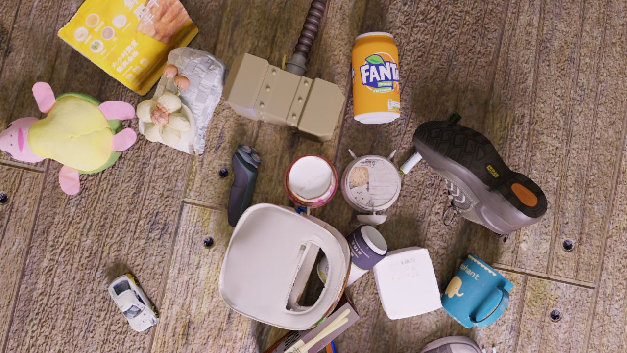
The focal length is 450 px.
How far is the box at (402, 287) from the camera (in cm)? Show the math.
Opposite edges: (398, 249), (415, 316)
True size ≈ 11.9 cm
Apparent size = √((415 − 398)² + (316 − 249)²) = 69 px
Depth = focal length × true size / apparent size = 450 × 11.9 / 69 = 77.6 cm
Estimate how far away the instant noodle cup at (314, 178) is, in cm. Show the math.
Opposite edges: (284, 181), (338, 181)
True size ≈ 9.0 cm
Apparent size = 338 − 284 = 54 px
Depth = focal length × true size / apparent size = 450 × 9.0 / 54 = 75.0 cm
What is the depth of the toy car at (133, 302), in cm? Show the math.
Opposite edges: (116, 277), (150, 327)
True size ≈ 10.3 cm
Apparent size = √((150 − 116)² + (327 − 277)²) = 60 px
Depth = focal length × true size / apparent size = 450 × 10.3 / 60 = 77.2 cm
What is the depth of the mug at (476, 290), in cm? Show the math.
Opposite edges: (495, 270), (457, 322)
True size ≈ 10.5 cm
Apparent size = √((495 − 457)² + (322 − 270)²) = 64 px
Depth = focal length × true size / apparent size = 450 × 10.5 / 64 = 73.8 cm
